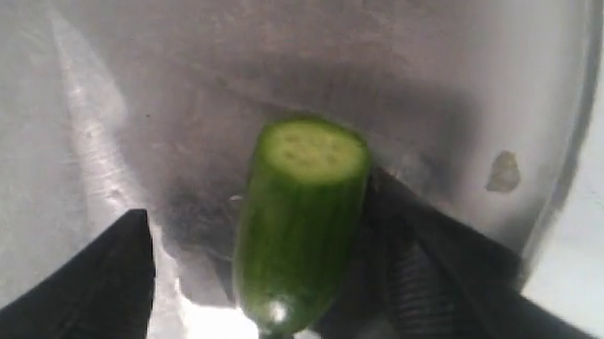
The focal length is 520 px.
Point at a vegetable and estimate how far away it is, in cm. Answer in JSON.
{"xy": [301, 216], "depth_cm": 10.0}
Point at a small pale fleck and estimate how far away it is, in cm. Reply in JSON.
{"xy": [504, 172], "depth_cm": 11.4}
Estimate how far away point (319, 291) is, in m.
0.103
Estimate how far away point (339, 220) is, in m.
0.102
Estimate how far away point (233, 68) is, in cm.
12.8
